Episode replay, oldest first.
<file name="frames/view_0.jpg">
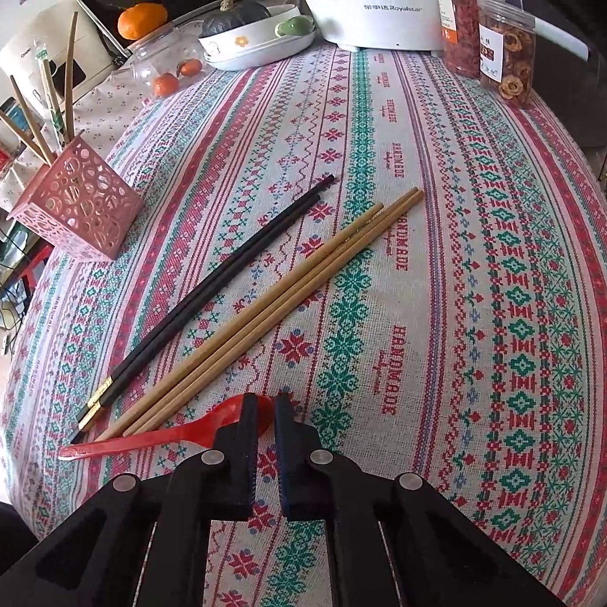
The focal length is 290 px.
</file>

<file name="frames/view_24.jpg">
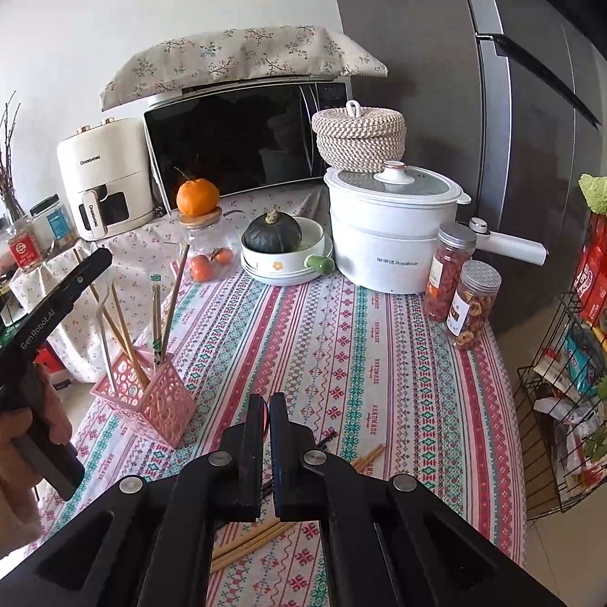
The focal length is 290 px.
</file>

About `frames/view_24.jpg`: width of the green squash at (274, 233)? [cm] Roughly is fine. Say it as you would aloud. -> ten centimetres
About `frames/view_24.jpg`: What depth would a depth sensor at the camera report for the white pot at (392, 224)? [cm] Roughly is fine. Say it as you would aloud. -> thirty-five centimetres
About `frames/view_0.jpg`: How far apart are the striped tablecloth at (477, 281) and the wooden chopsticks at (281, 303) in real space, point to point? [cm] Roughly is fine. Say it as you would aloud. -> ten centimetres
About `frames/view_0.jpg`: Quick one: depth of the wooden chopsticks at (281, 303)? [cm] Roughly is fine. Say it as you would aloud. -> fifteen centimetres
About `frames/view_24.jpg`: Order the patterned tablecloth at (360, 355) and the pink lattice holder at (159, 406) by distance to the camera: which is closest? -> the pink lattice holder
